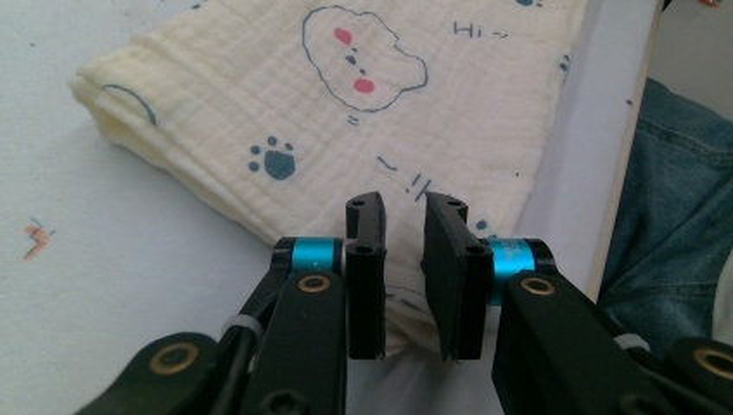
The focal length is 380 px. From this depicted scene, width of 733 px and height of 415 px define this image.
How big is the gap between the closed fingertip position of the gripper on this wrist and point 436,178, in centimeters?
2.6

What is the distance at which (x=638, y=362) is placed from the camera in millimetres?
59

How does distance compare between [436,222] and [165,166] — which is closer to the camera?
[436,222]

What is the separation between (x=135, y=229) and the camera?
113 millimetres

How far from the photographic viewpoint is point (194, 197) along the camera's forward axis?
0.121m

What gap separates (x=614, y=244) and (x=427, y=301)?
0.226 m

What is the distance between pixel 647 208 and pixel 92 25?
328 millimetres

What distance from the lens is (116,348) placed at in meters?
0.096

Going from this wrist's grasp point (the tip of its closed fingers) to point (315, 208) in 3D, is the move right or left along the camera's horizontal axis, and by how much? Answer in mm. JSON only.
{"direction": "left", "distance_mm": 24}

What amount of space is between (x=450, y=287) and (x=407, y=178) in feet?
0.164

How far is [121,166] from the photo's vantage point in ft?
0.408

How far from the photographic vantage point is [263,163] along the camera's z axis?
4.54 inches

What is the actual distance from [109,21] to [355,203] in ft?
0.500

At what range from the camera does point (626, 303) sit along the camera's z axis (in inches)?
9.21

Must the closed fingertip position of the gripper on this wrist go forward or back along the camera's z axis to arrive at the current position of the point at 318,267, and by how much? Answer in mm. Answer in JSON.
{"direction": "back", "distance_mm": 33}

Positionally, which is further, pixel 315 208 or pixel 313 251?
pixel 315 208

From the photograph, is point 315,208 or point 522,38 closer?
point 315,208

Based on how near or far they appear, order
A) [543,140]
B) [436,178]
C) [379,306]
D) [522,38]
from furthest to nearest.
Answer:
[522,38] > [543,140] > [436,178] > [379,306]

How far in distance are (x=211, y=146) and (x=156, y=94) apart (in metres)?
0.023

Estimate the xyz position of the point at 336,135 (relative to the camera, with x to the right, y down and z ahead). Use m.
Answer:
(-0.011, -0.025, 0.129)

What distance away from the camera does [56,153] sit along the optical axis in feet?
0.409

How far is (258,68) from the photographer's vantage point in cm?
13.1

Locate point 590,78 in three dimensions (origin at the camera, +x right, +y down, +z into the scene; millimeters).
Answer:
(104, -60, 173)

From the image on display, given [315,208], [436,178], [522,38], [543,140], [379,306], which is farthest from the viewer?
[522,38]

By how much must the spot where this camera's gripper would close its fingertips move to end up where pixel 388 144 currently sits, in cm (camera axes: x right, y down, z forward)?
(-0.2, -3.0, 1.9)

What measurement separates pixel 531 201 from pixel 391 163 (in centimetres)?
5.2

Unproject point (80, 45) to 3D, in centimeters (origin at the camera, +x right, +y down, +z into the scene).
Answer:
(-11.8, -6.6, 15.3)
